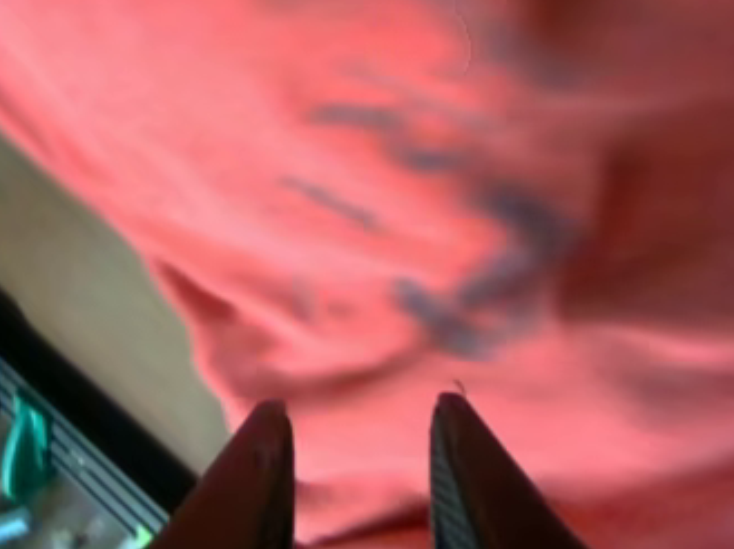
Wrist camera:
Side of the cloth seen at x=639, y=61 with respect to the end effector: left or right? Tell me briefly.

I'm going with right.

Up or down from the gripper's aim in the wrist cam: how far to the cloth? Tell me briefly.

Should be 3.9 centimeters up.

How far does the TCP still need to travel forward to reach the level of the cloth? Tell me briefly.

5.3 centimeters more.

